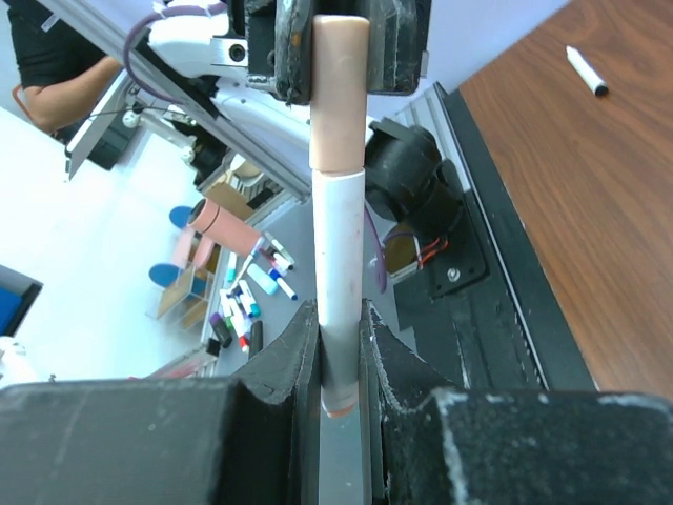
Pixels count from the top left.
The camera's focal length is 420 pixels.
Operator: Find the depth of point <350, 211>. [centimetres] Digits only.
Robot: 9.9
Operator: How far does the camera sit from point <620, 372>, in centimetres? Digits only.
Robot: 30.3
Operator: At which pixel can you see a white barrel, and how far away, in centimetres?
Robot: <339, 242>, 10.3 centimeters
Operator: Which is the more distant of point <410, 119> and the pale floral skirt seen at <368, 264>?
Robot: no pale floral skirt in this image
